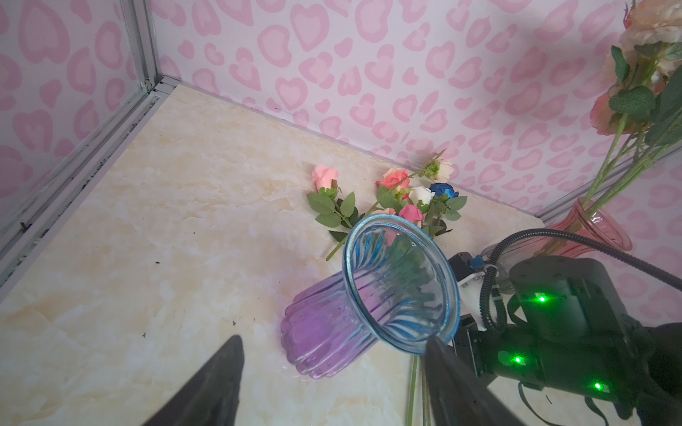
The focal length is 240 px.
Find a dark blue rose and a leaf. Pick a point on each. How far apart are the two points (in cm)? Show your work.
Dark blue rose: pixel (441, 188), depth ≈ 57.8 cm
Leaf: pixel (320, 203), depth ≈ 44.6 cm
Difference in the image plane ≈ 28.9 cm
Depth difference = 57.8 - 44.6 = 13.2 cm
Total distance = √(difference in the image plane² + depth difference²) = √(28.9² + 13.2²) = 31.8 cm
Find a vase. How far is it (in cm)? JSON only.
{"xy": [389, 299], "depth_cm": 20.9}
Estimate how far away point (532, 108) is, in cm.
55.9
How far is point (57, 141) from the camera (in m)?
0.367
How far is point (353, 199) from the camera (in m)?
0.463
